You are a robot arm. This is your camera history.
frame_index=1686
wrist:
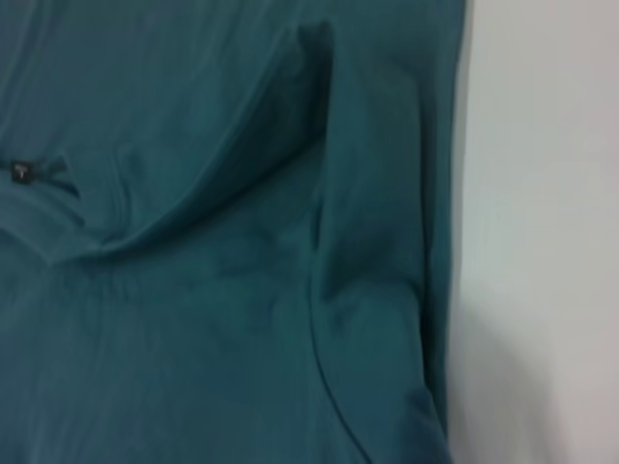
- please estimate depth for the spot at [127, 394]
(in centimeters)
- It's roughly 29.2 centimeters from the lens.
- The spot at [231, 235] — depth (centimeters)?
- 30.9 centimeters from the camera.
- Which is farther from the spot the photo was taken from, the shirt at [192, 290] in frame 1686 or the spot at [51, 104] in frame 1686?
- That would be the spot at [51, 104] in frame 1686.
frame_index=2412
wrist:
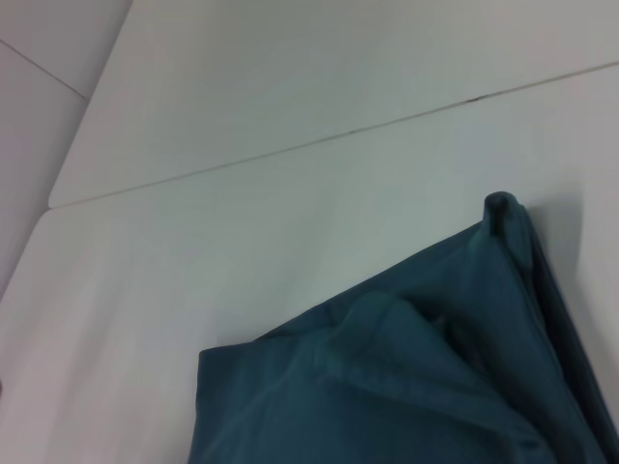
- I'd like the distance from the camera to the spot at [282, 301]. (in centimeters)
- It's roughly 46.5 centimeters from the lens.
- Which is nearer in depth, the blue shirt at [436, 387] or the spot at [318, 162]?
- Pretty sure it's the blue shirt at [436, 387].
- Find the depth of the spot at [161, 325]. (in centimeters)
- Looks like 56.3 centimeters.
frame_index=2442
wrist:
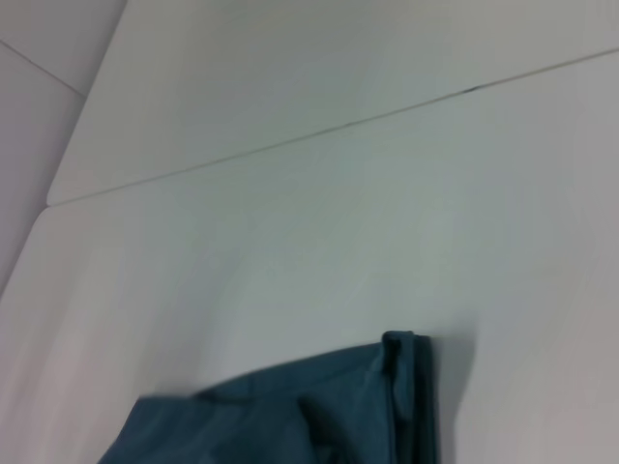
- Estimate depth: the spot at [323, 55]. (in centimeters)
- That's 57.6 centimeters.
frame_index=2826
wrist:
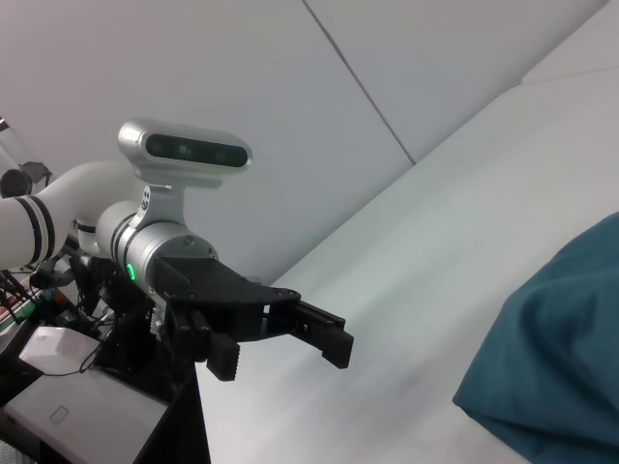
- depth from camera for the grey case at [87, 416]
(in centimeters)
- Roughly 170.1 centimeters.
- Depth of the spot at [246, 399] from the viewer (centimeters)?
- Around 58.2 centimeters.
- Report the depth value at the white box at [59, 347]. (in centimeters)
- The white box at [59, 347] sits about 179.0 centimeters away.
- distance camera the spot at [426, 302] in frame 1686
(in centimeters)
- Roughly 25.0 centimeters.
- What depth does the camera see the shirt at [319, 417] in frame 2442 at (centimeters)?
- Maybe 37.9 centimeters.
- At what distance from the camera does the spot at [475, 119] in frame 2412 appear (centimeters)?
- About 42.2 centimeters.
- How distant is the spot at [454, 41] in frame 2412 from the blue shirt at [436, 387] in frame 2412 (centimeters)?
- Estimated: 28.6 centimeters.
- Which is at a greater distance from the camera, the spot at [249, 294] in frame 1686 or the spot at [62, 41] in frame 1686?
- The more distant is the spot at [62, 41] in frame 1686.
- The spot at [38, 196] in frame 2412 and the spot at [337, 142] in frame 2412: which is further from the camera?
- It would be the spot at [38, 196] in frame 2412.
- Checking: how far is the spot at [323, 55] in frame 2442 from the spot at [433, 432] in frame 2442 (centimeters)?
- Just about 38.2 centimeters.
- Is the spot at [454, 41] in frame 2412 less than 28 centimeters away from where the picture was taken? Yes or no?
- no
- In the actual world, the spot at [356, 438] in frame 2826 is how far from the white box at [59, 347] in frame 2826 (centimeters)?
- About 160.5 centimeters, straight-line.
